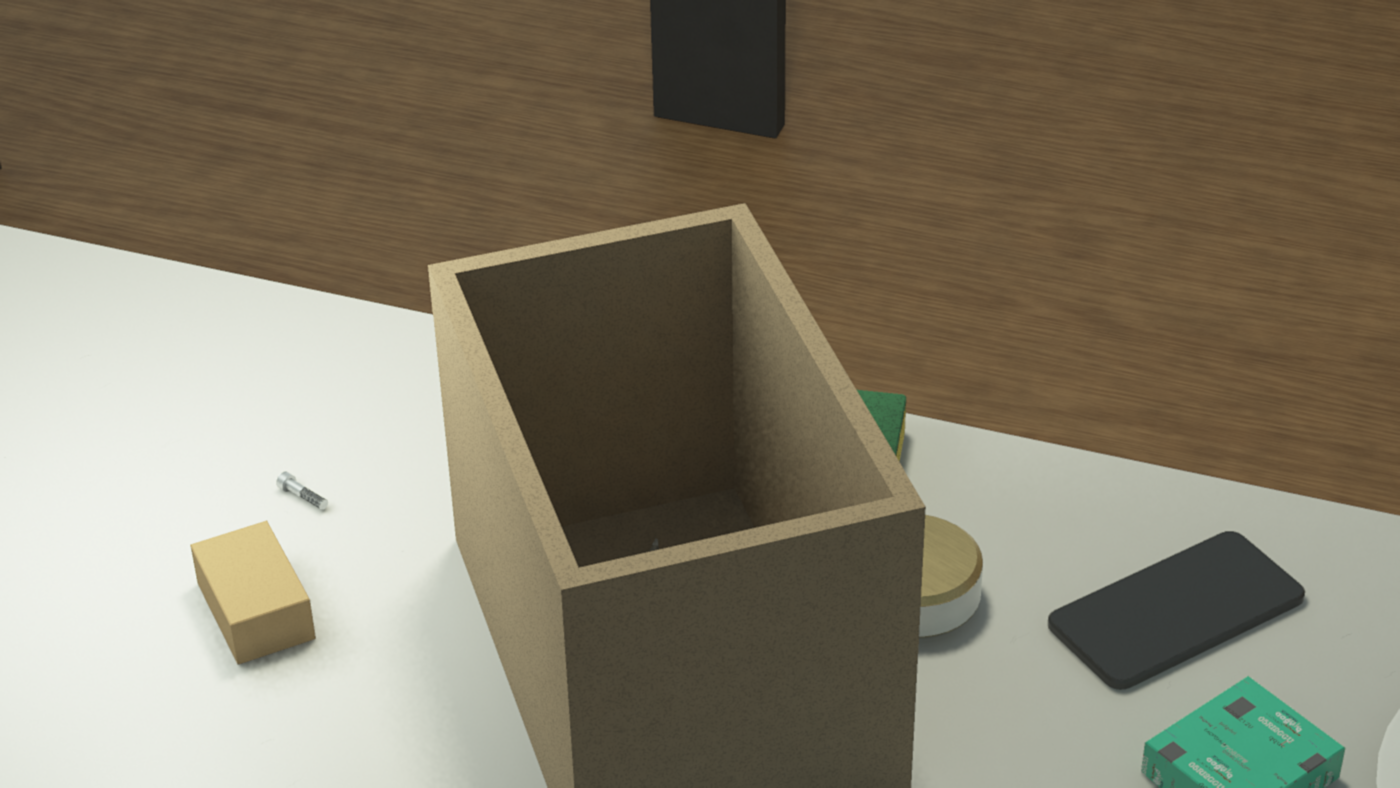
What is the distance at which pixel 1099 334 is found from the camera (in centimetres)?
320.9

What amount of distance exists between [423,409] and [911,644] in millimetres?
492

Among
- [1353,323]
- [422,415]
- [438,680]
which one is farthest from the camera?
[1353,323]

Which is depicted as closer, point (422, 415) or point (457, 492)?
point (457, 492)

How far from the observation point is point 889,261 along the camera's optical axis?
3338mm

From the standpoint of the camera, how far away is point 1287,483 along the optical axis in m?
2.982

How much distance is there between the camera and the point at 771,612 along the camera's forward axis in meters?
1.371

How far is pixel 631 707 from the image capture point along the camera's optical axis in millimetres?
1382

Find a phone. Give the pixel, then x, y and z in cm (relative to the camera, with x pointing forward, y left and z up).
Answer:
(1175, 609), at (160.1, -29.6, -13.4)

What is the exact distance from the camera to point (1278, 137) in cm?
355.3

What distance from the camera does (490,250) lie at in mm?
3372

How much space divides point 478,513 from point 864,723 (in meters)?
0.272

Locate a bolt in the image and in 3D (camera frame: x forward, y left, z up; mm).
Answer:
[300, 490], at (1702, 264, -64)

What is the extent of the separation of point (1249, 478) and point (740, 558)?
176.1 cm

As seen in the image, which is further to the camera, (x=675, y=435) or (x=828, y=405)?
(x=675, y=435)

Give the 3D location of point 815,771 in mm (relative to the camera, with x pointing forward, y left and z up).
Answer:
(1460, -66, -214)

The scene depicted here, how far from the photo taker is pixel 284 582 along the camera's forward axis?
5.230ft

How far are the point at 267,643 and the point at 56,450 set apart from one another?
0.869 feet

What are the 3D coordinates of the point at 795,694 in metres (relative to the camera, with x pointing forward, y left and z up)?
(1.416, -0.053, -0.165)
